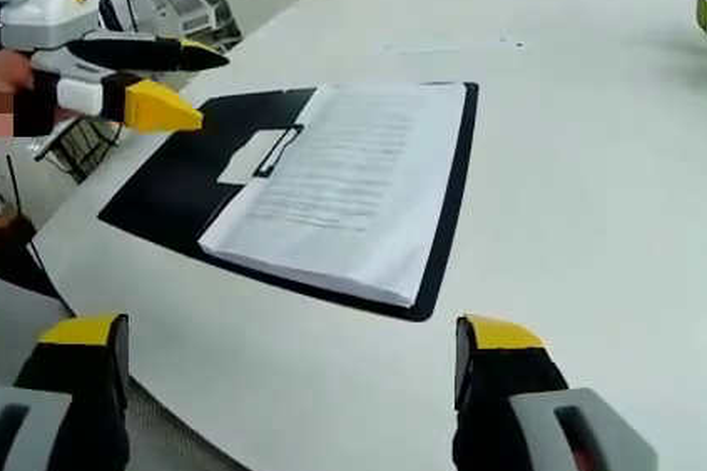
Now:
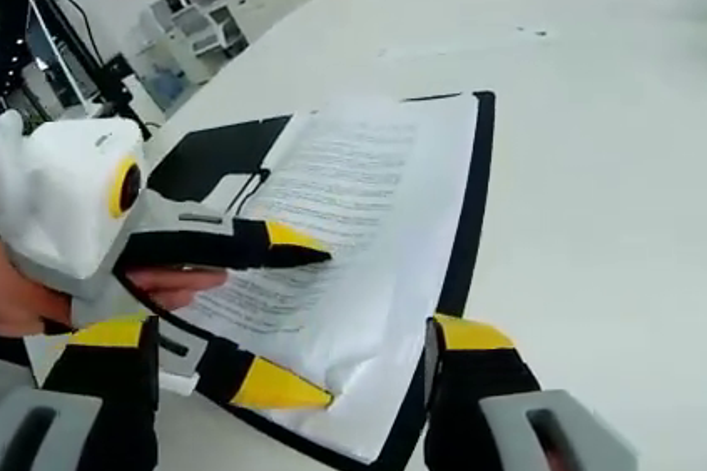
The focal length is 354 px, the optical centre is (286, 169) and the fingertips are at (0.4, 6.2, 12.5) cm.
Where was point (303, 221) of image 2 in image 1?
[324, 176]
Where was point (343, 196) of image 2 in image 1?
[356, 158]
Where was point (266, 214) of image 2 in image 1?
[297, 166]
